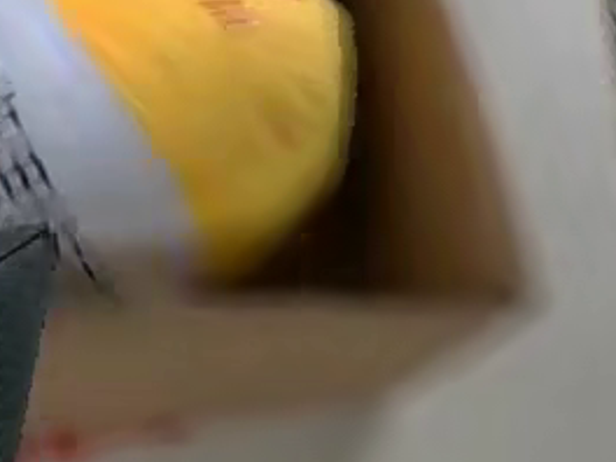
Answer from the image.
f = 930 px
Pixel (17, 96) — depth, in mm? 149
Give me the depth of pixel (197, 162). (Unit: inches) 6.1
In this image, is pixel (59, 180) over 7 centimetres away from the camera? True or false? true
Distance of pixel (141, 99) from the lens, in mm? 150
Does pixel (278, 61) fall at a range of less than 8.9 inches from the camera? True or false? true
